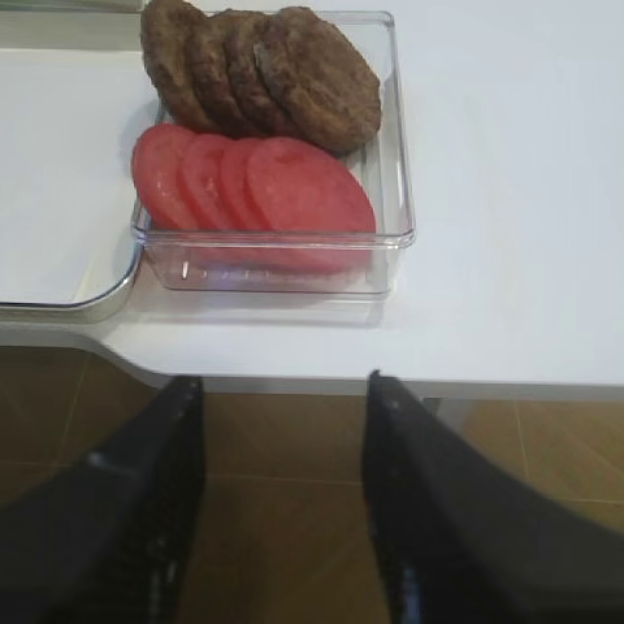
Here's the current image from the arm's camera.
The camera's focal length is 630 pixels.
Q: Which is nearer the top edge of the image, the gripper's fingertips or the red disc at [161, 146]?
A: The red disc at [161, 146] is nearer the top of the image than the gripper's fingertips.
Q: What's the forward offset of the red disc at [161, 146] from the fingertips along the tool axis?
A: About 21.9 centimetres.
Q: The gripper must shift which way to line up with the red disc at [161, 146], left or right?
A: For the red disc at [161, 146], it's left.
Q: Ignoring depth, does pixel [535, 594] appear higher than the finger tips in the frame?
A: No.
